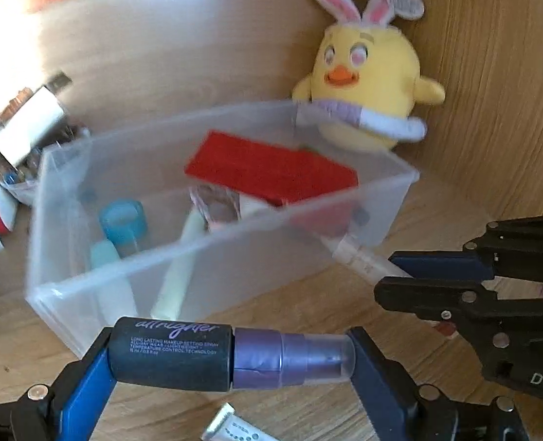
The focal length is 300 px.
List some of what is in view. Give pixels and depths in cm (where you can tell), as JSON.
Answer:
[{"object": "blue cap", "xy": [121, 222], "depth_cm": 21.6}, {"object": "red flat case", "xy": [273, 168], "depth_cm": 22.6}, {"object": "tube", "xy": [360, 259], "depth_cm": 16.2}, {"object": "clear plastic bin", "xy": [53, 296]}, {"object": "yellow plush chick", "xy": [366, 87], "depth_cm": 30.3}]

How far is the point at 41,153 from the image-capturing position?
0.214 meters

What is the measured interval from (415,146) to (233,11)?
308mm

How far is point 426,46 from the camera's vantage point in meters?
0.317

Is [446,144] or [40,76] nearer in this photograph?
[40,76]

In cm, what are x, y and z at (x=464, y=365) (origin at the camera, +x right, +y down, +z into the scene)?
(14.7, 10.0, 16.7)

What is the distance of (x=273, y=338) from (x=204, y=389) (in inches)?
1.18

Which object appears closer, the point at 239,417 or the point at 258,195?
the point at 239,417

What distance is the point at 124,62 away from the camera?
0.275 m

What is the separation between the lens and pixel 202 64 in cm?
32.7

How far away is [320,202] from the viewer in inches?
6.50

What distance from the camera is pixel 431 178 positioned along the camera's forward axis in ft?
1.197

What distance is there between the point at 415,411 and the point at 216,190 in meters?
0.232

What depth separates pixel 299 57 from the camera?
38.7cm

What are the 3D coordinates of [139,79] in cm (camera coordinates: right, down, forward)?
(-14.7, -16.8, 29.7)

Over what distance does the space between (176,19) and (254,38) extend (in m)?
0.105

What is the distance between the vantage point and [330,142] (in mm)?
281

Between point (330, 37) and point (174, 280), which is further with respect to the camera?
point (330, 37)
